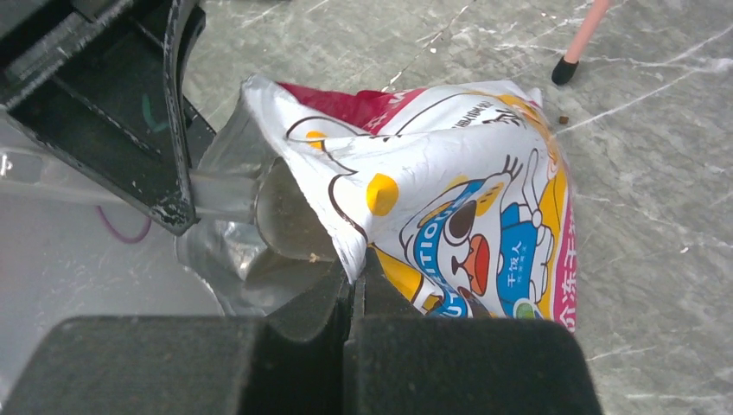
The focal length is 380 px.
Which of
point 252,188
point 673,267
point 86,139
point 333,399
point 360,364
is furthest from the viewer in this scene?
point 673,267

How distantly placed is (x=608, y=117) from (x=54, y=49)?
0.44 metres

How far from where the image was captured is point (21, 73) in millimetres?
136

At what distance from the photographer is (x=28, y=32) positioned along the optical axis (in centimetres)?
13.6

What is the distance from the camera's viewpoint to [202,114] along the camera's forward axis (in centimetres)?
48.3

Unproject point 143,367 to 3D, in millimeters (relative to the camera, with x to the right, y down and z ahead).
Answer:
(-19, 13, 31)

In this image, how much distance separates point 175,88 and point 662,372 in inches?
18.74

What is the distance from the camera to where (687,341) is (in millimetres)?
363

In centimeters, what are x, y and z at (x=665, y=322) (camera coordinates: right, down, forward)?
(28.9, 11.5, 36.7)

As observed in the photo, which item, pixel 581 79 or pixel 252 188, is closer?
pixel 252 188

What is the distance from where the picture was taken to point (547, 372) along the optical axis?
0.03 m

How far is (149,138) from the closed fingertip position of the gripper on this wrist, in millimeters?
104

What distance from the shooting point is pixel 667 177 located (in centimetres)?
37.1

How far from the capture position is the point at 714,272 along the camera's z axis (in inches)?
14.18

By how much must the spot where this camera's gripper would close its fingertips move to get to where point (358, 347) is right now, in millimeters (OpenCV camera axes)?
(4, -6, -117)

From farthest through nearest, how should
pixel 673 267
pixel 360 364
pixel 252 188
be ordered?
pixel 673 267 → pixel 252 188 → pixel 360 364

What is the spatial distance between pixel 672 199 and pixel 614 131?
8.7 centimetres

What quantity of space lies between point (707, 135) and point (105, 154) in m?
0.49

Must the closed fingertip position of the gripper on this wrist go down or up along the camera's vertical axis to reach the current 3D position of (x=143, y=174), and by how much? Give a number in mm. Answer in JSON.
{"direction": "up", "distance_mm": 32}

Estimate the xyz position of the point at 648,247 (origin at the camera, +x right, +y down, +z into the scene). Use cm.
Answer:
(27.6, 4.2, 37.2)

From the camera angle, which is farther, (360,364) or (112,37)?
(112,37)

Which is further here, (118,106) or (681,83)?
(681,83)

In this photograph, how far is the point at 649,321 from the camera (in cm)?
37.0

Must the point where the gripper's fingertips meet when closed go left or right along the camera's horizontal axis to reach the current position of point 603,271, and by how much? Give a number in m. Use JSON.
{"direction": "right", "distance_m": 0.241}

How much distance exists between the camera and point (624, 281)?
37.6 cm

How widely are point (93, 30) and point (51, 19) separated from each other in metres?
0.01
